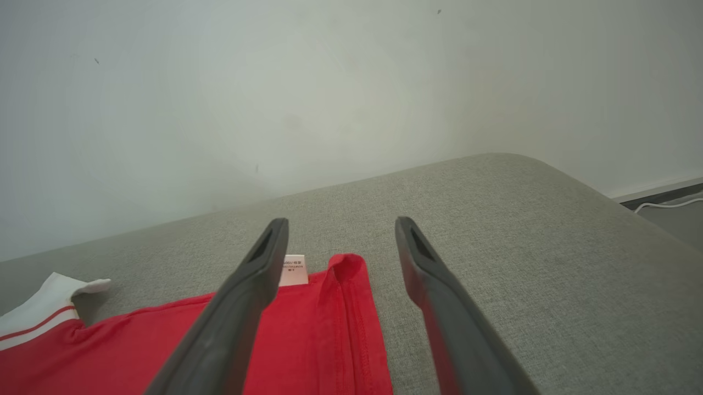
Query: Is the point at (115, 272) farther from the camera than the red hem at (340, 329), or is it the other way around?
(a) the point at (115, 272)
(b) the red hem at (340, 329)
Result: a
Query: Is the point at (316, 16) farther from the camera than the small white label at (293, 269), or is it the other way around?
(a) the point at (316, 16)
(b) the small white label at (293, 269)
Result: a
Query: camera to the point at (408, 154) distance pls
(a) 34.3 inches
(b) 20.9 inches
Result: b
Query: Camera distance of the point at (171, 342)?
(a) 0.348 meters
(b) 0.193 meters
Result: b
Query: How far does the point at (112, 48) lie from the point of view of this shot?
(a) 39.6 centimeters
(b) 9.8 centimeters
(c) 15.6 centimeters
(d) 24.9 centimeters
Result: a
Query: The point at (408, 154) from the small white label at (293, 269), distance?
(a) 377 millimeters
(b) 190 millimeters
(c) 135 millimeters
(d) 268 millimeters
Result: a
